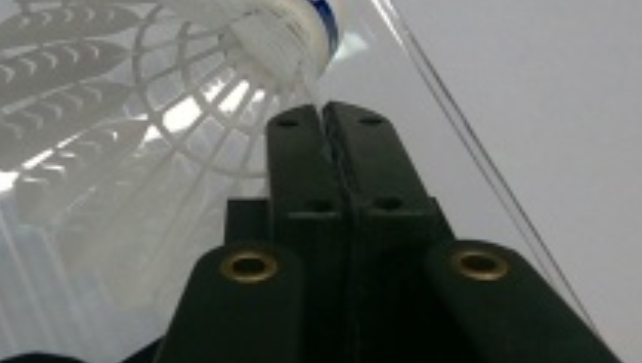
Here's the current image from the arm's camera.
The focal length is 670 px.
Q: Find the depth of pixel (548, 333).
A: Somewhere near 69 millimetres.
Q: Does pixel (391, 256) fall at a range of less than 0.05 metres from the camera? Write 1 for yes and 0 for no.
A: 0
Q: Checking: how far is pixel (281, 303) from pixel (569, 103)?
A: Looks like 241 millimetres.
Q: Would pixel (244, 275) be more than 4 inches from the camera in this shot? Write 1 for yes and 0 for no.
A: 0
